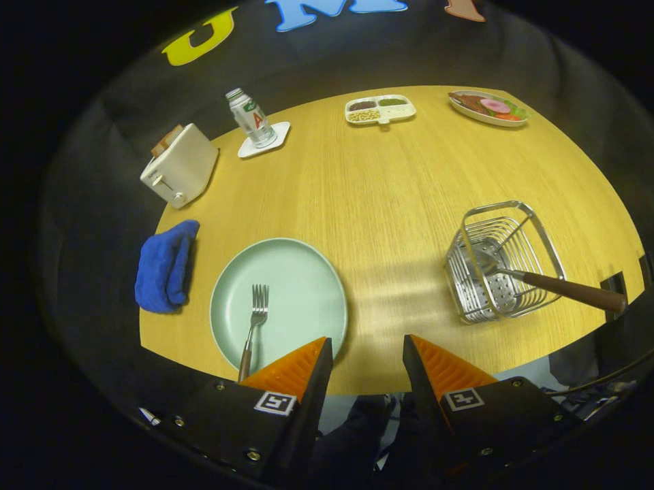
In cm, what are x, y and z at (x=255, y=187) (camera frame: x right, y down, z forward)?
(-15.0, -13.3, 42.0)

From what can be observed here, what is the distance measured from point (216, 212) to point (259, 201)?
11.7 centimetres

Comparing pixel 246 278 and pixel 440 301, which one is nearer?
pixel 440 301

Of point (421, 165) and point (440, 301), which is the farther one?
point (421, 165)

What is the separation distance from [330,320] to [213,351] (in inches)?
8.29

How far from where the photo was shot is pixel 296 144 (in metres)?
0.461

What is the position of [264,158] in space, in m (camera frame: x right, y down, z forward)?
(-0.157, -0.231, 0.470)

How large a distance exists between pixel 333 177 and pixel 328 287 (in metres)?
0.219

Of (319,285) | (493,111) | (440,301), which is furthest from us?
(493,111)

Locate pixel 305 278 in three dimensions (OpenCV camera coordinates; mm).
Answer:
(-27, 48, 270)

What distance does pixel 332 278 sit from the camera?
24.9cm

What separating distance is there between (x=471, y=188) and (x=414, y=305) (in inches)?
8.44

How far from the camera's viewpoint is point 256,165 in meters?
0.467

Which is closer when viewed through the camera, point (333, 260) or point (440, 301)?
point (440, 301)

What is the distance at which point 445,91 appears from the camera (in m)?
0.433

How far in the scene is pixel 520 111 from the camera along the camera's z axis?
0.272 m

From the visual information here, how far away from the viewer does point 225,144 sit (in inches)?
23.72

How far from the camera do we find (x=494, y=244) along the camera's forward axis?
0.210m

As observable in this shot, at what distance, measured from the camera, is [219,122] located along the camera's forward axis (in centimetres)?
56.2

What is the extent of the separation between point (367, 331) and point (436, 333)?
0.076 meters

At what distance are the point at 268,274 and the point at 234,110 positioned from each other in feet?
1.353

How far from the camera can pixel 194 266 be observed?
0.365 m

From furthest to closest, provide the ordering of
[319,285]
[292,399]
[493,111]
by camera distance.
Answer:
[493,111] > [319,285] > [292,399]
